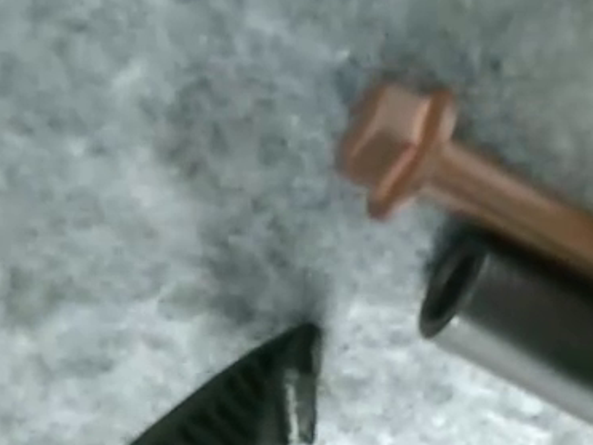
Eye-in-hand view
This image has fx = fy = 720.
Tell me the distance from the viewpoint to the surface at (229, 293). 10.9 cm
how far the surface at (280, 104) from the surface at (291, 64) 0.6 cm
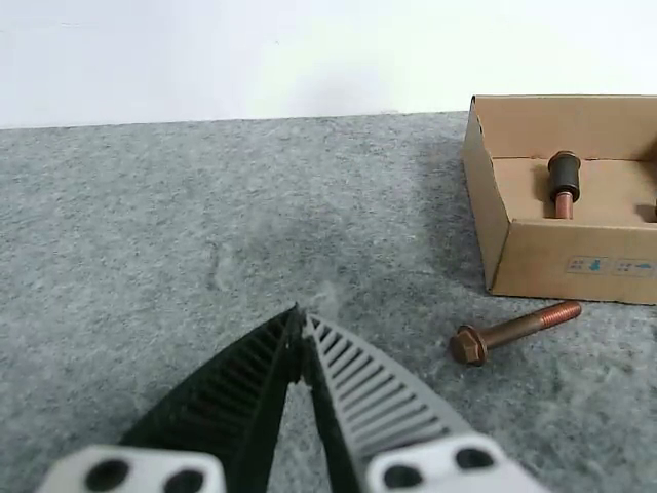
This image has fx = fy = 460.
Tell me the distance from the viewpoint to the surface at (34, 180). 37.7 cm
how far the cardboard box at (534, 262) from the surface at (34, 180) 37.7 cm
